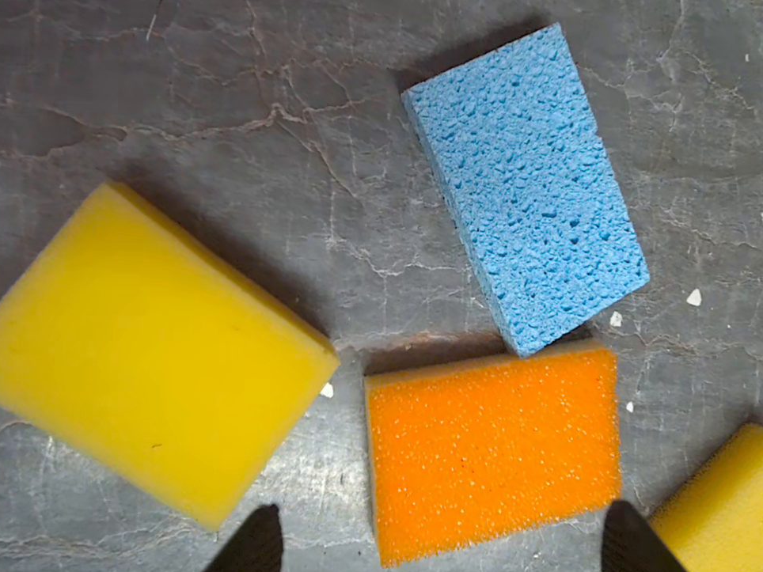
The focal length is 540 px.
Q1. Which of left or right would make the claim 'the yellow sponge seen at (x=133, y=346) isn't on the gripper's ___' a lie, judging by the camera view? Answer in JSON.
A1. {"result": "left"}

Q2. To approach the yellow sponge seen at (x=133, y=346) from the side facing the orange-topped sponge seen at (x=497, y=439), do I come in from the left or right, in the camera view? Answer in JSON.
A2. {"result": "right"}

